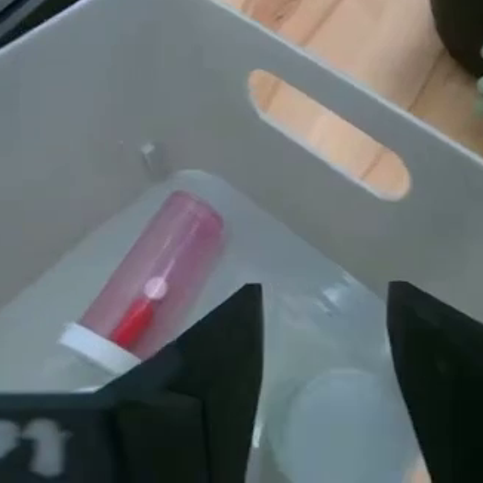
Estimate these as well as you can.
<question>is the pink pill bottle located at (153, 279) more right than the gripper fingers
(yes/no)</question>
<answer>No.</answer>
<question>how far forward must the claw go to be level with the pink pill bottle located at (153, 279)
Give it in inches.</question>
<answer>2.3 in.</answer>
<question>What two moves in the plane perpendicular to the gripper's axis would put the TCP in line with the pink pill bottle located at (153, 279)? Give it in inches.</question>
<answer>2.3 in left, 0.9 in down.</answer>
